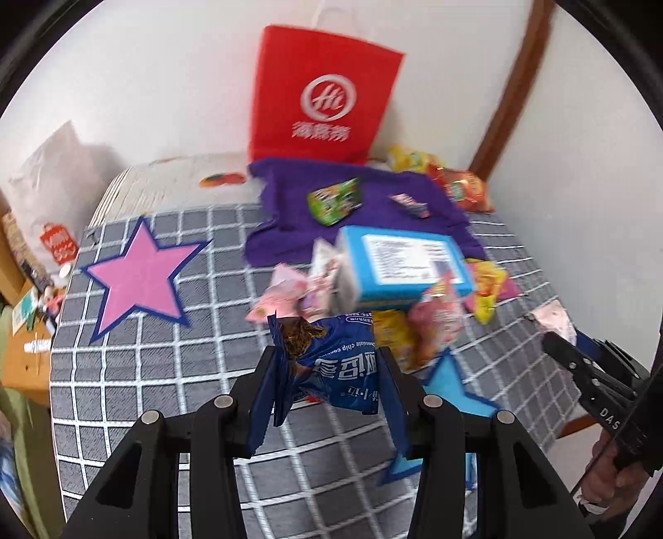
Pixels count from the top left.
Prompt: Verify: the blue cookie packet seen at (335, 369) has smaller depth from the camera than the surface at (502, 138). Write 1 for yes and 0 for no.
Response: 1

Prompt: how far the blue cookie packet seen at (335, 369) from the bed cover seen at (136, 385)
Response: 198 millimetres.

Prompt: Depth reading at the bed cover seen at (136, 385)?
Response: 172 millimetres.

Prompt: depth check: the surface at (209, 311) vs the surface at (495, 254), which is farther
Response: The surface at (495, 254).

